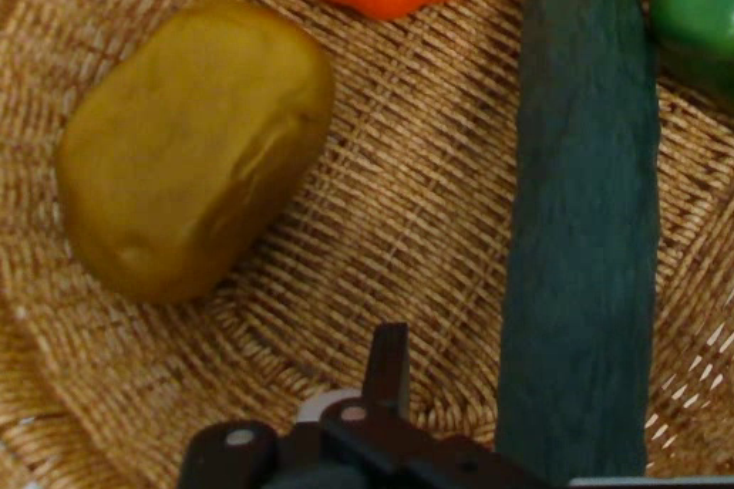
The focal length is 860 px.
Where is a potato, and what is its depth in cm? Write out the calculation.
Pixel: (191, 147)
Edges: (85, 265), (295, 26)
Span in the image = √((295 - 85)² + (265 - 26)²) = 318 px
True span ≈ 9.0 cm
Depth = focal length × true span / span in the image = 860 × 9.0 / 318 = 24.3 cm
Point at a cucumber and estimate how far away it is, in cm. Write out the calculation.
Pixel: (586, 226)
Edges: (513, 208), (657, 217)
Span in the image = √((657 - 513)² + (217 - 208)²) = 144 px
True span ≈ 3.7 cm
Depth = focal length × true span / span in the image = 860 × 3.7 / 144 = 22.1 cm
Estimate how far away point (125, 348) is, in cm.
26.3
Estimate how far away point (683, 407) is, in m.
0.26
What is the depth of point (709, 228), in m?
0.28
